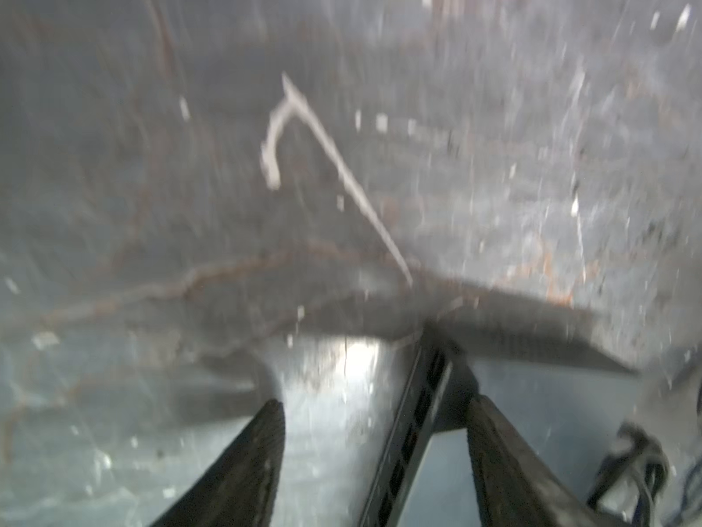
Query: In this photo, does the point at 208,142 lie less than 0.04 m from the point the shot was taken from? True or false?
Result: False.
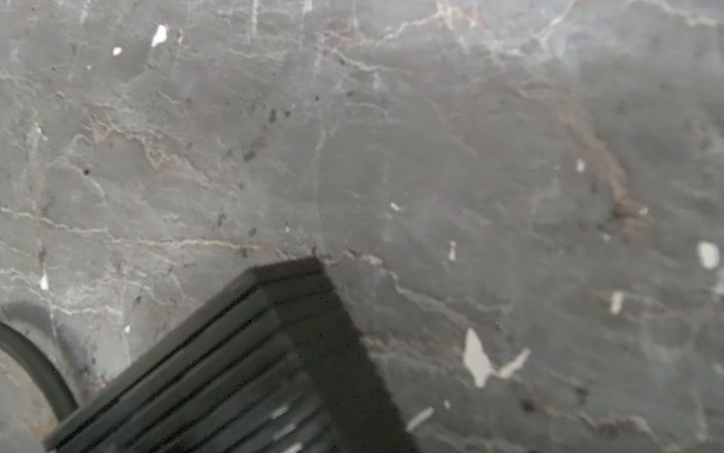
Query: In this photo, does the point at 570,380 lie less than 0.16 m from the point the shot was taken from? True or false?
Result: True.
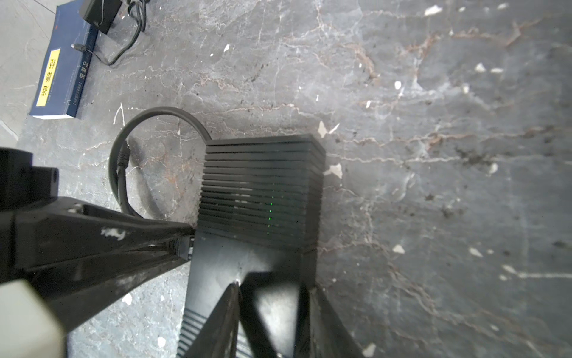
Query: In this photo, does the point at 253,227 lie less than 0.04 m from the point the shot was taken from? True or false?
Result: False.
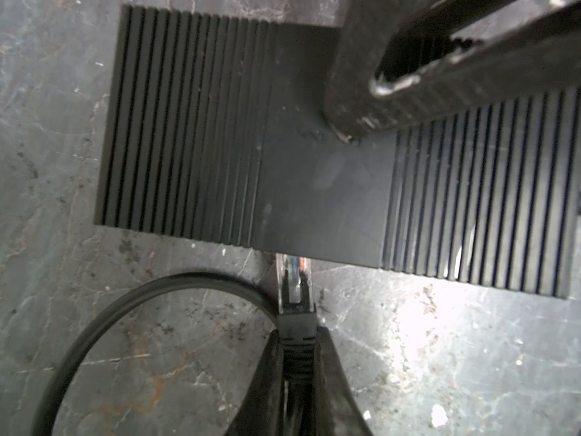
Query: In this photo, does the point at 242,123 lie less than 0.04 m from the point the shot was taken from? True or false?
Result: False.
